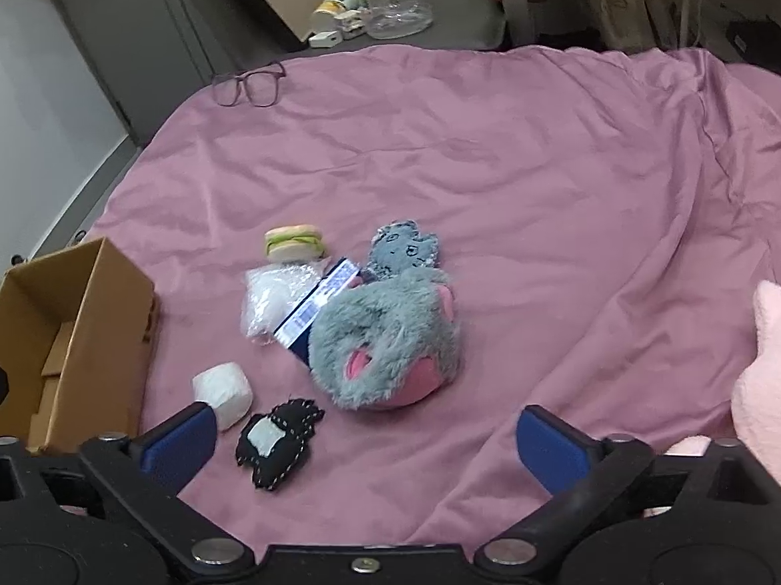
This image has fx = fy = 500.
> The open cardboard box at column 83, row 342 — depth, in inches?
Around 13.4in.
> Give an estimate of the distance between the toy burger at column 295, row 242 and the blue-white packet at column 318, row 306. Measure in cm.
Around 9.3cm, point to point.
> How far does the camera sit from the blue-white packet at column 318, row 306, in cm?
Estimated at 33.2cm.
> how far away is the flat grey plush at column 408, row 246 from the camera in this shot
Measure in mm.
385mm from the camera.
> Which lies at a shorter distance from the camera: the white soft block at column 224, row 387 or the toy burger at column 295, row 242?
The nearer one is the white soft block.
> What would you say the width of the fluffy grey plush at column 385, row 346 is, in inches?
The fluffy grey plush at column 385, row 346: about 3.8in.
